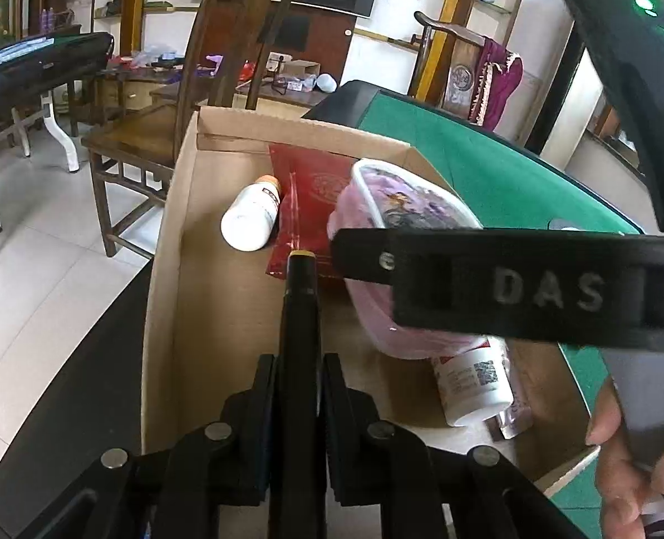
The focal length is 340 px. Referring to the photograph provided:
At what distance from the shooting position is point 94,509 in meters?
0.042

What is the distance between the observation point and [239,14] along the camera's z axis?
24.21 inches

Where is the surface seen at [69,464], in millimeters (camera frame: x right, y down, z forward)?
(-107, 83, 94)

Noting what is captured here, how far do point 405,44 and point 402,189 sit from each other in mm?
2218

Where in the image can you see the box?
[167, 257]

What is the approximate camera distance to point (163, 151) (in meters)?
0.789

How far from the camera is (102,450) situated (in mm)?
104

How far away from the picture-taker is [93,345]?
13.5 cm

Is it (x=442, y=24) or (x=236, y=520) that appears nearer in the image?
(x=236, y=520)

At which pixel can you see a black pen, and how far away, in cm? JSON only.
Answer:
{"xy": [299, 324], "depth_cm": 12.0}

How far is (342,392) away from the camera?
0.094 m

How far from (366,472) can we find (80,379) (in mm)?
135

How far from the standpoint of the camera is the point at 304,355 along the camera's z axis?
109 mm

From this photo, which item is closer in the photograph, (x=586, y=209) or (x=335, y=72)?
(x=586, y=209)

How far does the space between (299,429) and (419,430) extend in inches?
3.29

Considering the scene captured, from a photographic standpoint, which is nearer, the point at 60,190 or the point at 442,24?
the point at 442,24

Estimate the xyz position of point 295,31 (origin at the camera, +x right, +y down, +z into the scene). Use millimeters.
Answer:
(-200, -1558, 1839)

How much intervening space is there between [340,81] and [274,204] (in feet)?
7.385

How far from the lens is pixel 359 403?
91 millimetres
